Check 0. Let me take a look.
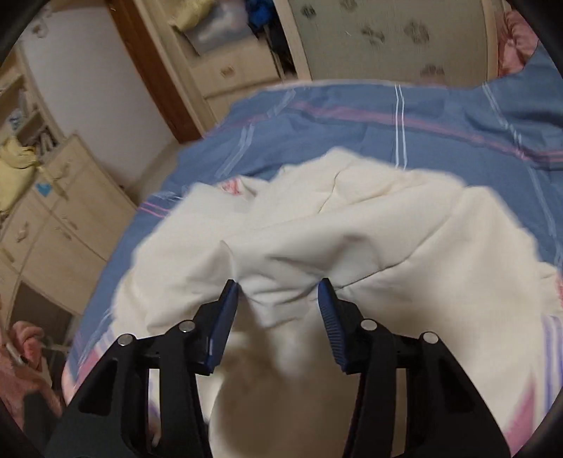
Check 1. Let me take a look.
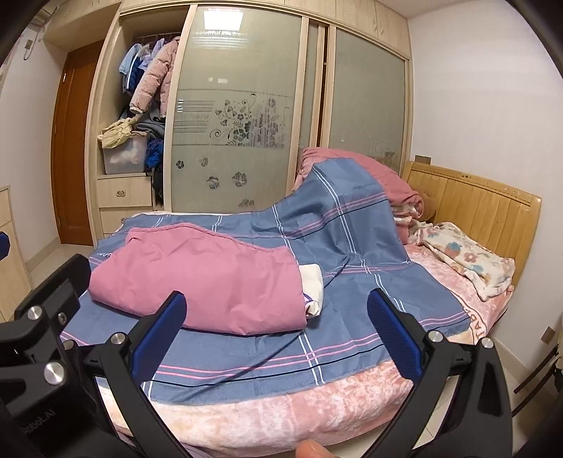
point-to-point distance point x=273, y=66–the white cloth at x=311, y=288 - 129cm
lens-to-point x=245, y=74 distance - 104cm
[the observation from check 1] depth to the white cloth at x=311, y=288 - 49cm
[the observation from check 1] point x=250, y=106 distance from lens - 113cm
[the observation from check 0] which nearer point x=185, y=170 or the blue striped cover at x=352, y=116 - the blue striped cover at x=352, y=116
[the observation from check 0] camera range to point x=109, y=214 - 99cm
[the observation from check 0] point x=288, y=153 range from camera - 34cm
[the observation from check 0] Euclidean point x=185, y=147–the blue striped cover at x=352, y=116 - 182cm
